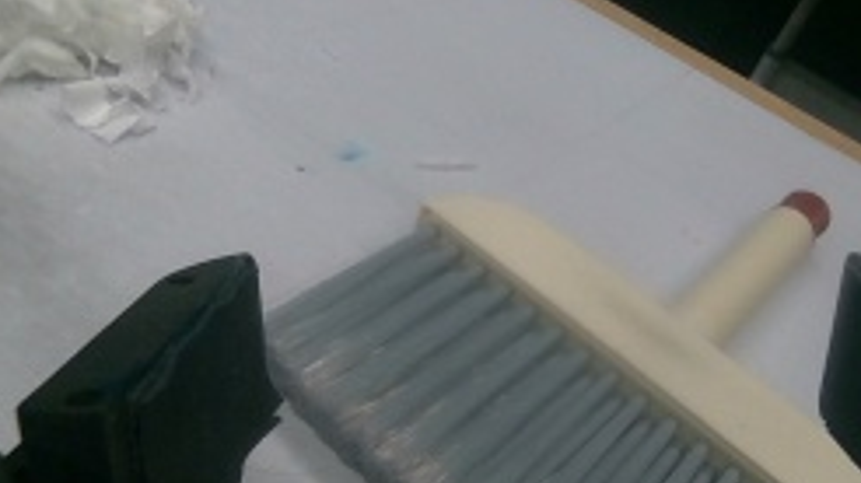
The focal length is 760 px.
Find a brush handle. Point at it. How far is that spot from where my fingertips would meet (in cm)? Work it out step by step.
Where the fingertips would meet: at (545, 320), depth ≈ 11.2 cm
Brush handle: at (757, 264), depth ≈ 28.7 cm
Forward = object depth − fingertip depth = 28.7 − 11.2 = 17.5 cm
Right of the fingertips ≈ 9.4 cm
Down from the fingertips ≈ -1.1 cm
Total distance = √(forward² + right² + down²) = √(17.5² + 9.4² + (-1.1)²) = 19.9 cm
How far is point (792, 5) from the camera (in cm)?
155.7
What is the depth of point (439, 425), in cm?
17.7
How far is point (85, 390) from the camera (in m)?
0.066
